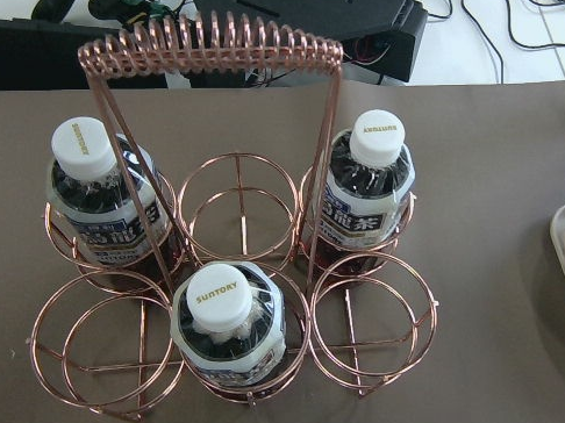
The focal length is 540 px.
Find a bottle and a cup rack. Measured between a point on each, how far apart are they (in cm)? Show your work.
Bottle: pixel (228, 307), depth ≈ 26.9 cm
Cup rack: pixel (169, 45), depth ≈ 19.6 cm
Gap across the image ≈ 10.8 cm
Depth gap = 26.9 - 19.6 = 7.3 cm
Distance = √(gap across the image² + depth gap²) = √(10.8² + 7.3²) = 13.0 cm
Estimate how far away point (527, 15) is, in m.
0.84
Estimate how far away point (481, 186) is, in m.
0.57
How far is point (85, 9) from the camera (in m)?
0.69
